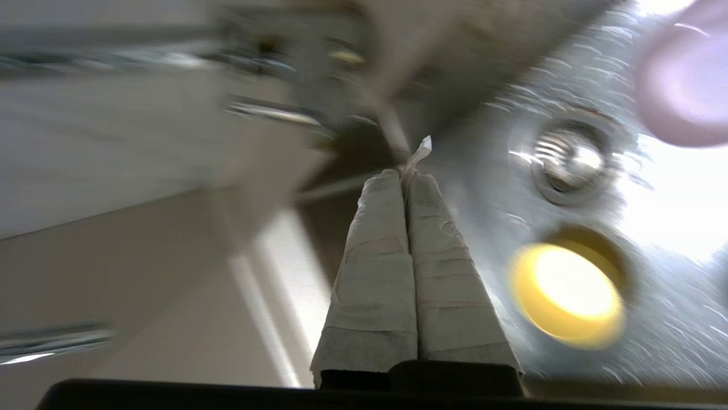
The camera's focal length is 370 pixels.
What distance is the surface at (336, 159) from the camera at? Give it in mm.
385 millimeters
What's the additional depth of the surface at (265, 301) compared with the surface at (318, 170)? Give it in mm.
194 millimeters
distance from camera to the surface at (88, 332)? Give it in mm.
469 millimeters
Tell me how far it is between the surface at (265, 301) and the surface at (318, 170). Give it in mm.
294 millimeters
depth from camera for the surface at (400, 64)
Give it in mm.
280 millimeters
